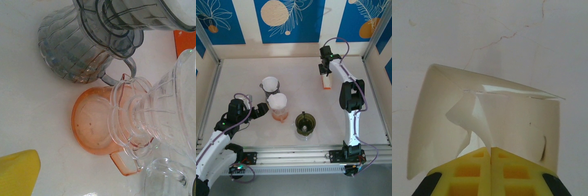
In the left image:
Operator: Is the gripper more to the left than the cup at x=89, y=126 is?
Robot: no
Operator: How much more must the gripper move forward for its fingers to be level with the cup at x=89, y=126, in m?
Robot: 0.132 m
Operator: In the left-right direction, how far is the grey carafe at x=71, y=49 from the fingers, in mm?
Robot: 55 mm to the left
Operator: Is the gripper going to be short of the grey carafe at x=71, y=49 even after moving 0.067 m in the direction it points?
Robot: yes
